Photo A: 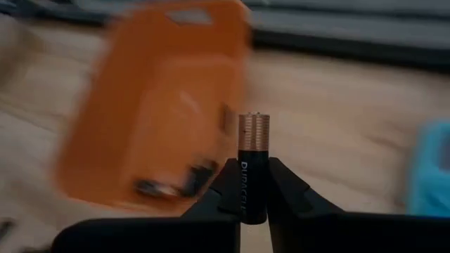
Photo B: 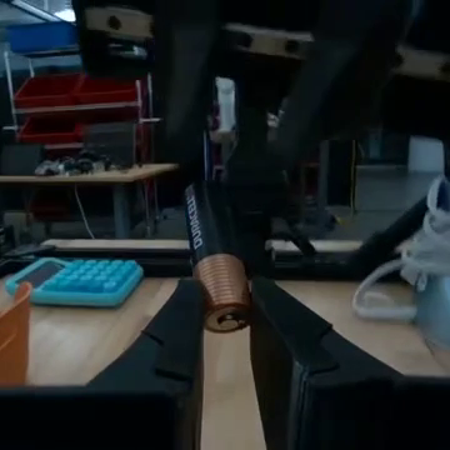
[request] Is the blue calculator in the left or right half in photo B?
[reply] left
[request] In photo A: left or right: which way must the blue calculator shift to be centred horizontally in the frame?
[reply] left
